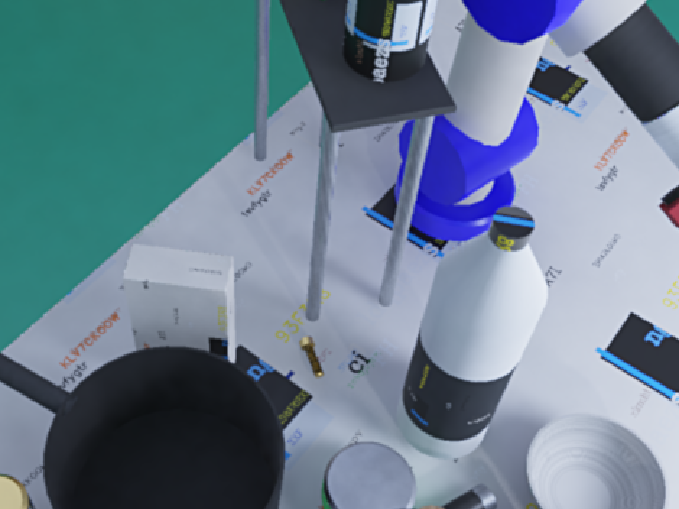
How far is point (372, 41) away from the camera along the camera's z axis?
0.71 m

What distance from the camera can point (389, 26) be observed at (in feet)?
2.27

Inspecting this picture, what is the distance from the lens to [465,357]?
0.74 meters

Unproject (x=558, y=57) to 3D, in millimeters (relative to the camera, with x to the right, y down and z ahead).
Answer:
(292, -264, 1257)

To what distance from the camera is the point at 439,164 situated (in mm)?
980

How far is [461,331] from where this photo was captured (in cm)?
72.1

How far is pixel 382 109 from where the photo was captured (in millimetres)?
724

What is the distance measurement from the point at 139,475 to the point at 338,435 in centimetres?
19.5

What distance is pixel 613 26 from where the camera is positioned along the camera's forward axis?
69.3 cm

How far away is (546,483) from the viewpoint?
2.892 ft

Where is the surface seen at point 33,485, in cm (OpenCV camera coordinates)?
(-28.6, 21.6, 84.1)
